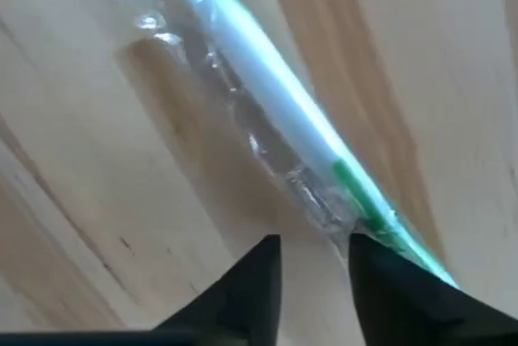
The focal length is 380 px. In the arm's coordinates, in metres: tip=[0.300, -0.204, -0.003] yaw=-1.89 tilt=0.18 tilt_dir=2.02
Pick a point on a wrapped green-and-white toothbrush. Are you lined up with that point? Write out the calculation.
Wrapped green-and-white toothbrush: pixel (289, 164)
Where the gripper would land: (321, 237)
Offset right in the picture ≈ -0.009 m
Offset up in the picture ≈ 0.025 m
Picture right, in the arm's axes = (cos(yaw), sin(yaw)) = (cos(-1.89), sin(-1.89)) = (-0.314, -0.949)
Picture up, in the arm's axes = (-sin(yaw), cos(yaw)) = (0.949, -0.314)
Move = offset right × picture right + offset up × picture up = -0.009 × (-0.314, -0.949) + 0.025 × (0.949, -0.314) = (0.027, 0.001) m
New position = tip + move = (0.300, -0.204) + (0.027, 0.001) = (0.327, -0.203) m
Distance to move = √(0.027² + 0.001²) = 0.027 m
Lined up (within 0.02 m)? 0.027 ≥ 0.02, so no
